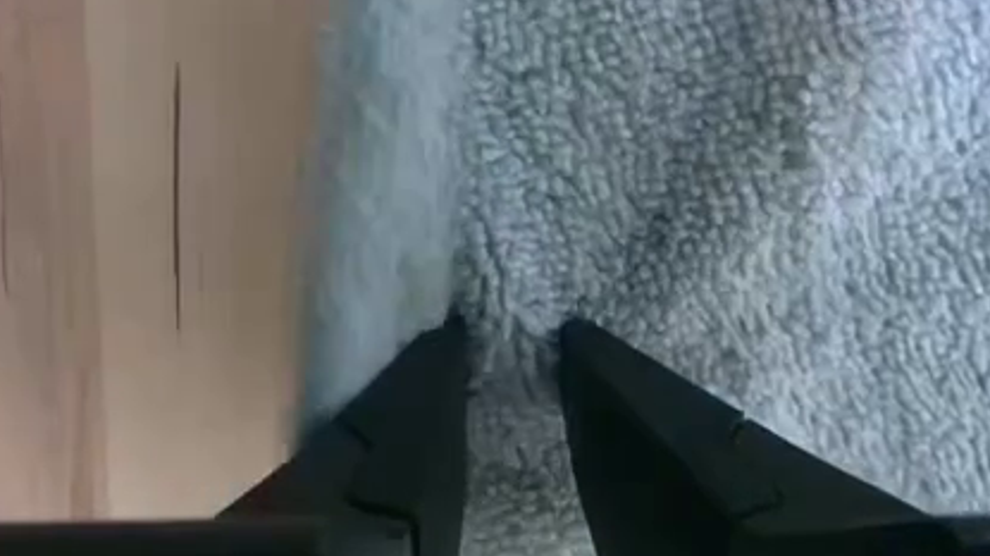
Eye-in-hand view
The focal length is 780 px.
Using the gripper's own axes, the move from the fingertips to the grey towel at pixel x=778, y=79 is 1.2 inches to the right, 1.5 inches up and 0.1 inches forward.
